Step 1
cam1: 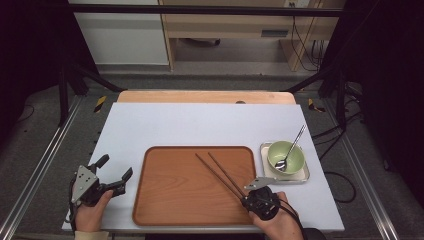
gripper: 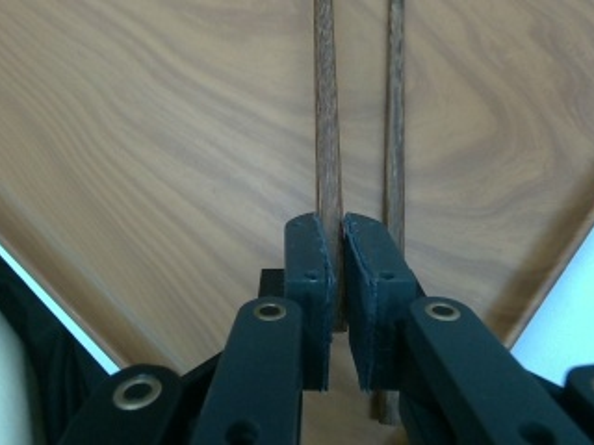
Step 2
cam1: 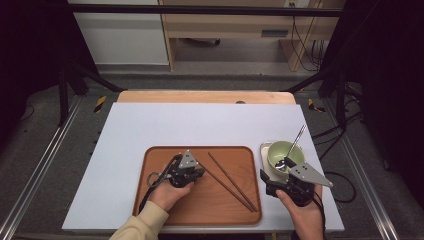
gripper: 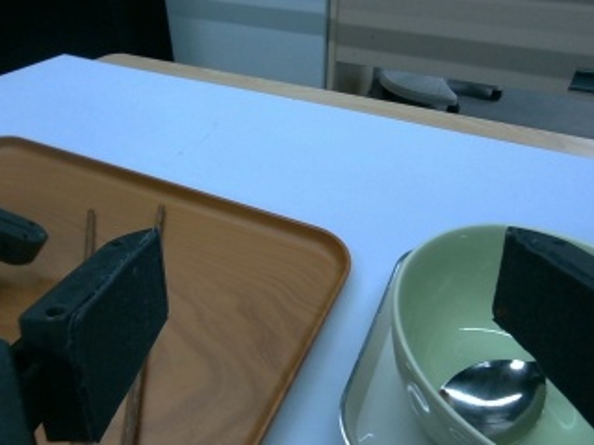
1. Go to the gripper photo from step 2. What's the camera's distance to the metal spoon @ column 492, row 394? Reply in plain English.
It's roughly 172 millimeters from the lens.
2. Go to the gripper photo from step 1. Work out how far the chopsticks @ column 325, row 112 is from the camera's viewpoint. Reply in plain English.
120 millimeters.
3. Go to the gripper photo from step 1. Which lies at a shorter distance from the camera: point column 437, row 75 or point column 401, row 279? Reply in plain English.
I'd say point column 401, row 279.
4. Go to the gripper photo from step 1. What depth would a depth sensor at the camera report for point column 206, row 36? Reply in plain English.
165 millimeters, roughly.
